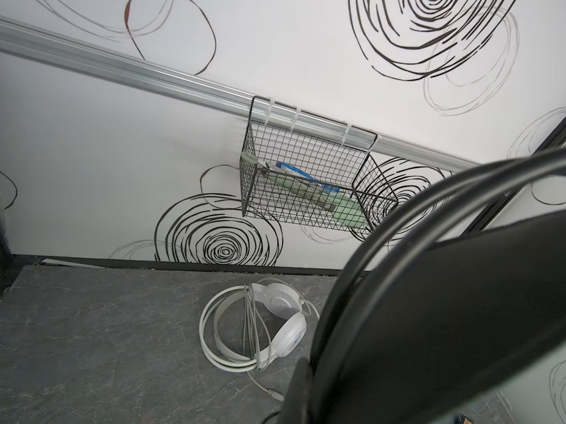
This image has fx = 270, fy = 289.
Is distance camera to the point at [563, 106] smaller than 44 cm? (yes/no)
No.
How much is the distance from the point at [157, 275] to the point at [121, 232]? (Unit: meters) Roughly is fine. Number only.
0.12
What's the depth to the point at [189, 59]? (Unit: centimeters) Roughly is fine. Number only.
46
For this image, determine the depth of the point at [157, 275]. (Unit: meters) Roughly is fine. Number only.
0.67
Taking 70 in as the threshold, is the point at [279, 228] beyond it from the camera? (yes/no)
No.
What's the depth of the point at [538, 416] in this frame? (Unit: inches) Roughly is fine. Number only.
23
